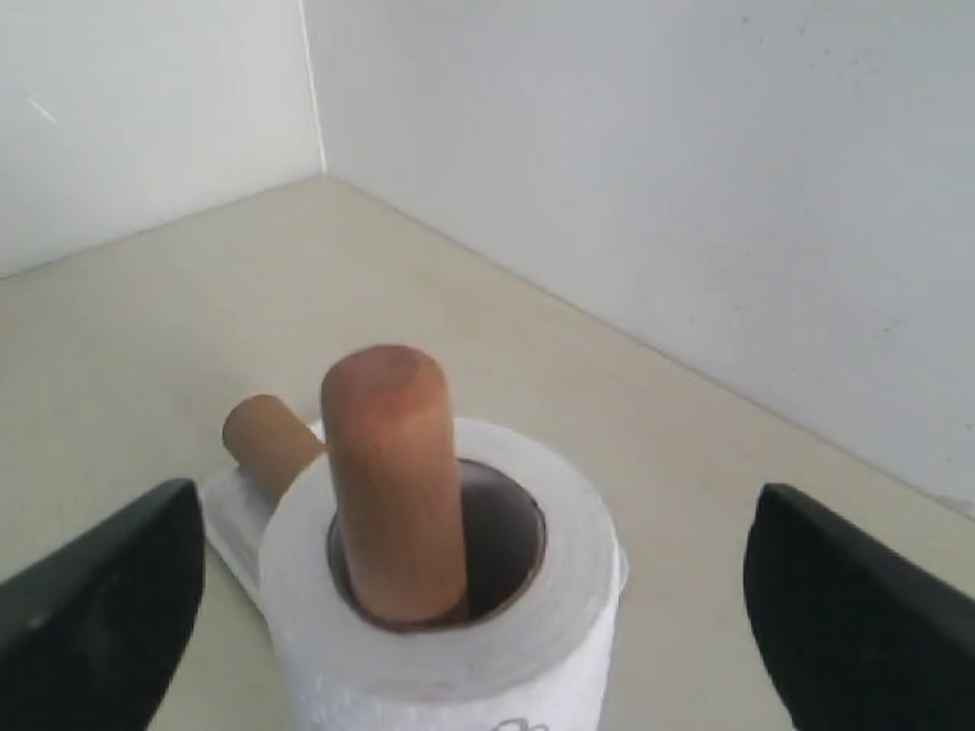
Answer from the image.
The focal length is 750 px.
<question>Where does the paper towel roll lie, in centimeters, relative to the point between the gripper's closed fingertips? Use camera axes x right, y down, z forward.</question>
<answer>0.8, 3.1, 2.2</answer>
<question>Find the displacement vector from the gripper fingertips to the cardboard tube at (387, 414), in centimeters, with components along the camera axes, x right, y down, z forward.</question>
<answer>-1.7, -1.8, 1.1</answer>
